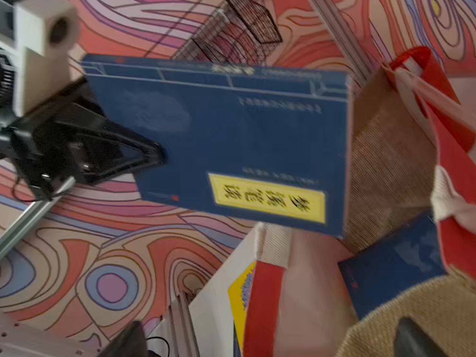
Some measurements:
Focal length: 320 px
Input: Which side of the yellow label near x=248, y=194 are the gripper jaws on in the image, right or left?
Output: Right.
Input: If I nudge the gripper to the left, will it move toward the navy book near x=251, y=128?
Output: Yes.
